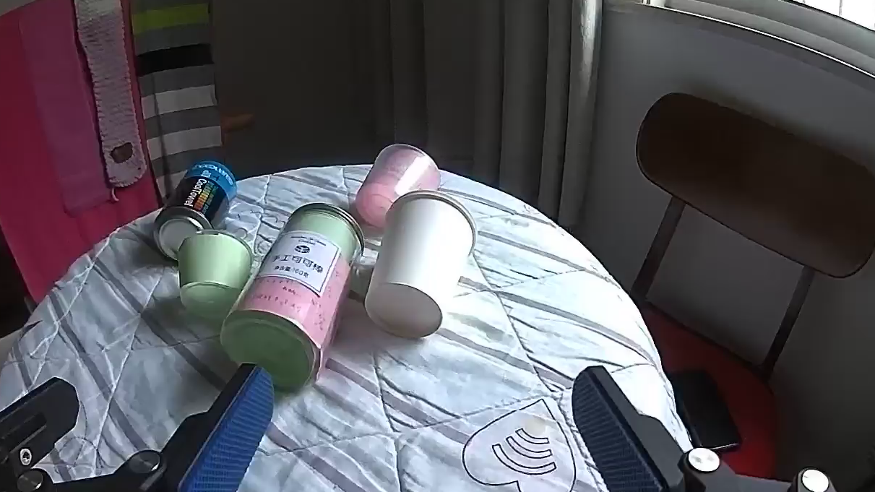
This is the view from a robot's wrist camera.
<question>The green cup at pixel (213, 257) would linger in the frame longest under a pan in which direction, left or right?</question>
<answer>Left.</answer>
<question>If a robot correctly reported which side of the white paper cup at pixel (430, 234) the green cup at pixel (213, 257) is on, what did it report, left or right?</question>
<answer>Left.</answer>
<question>Measuring distance in pixels from the image's bottom edge, which of the green cup at pixel (213, 257) or the pink cup at pixel (402, 169) is closer?</question>
<answer>The green cup.</answer>
<question>Using the usual image convention with the origin at the top-left corner, which has a greater row index: the green cup at pixel (213, 257) or the pink cup at pixel (402, 169)?</question>
<answer>The green cup.</answer>
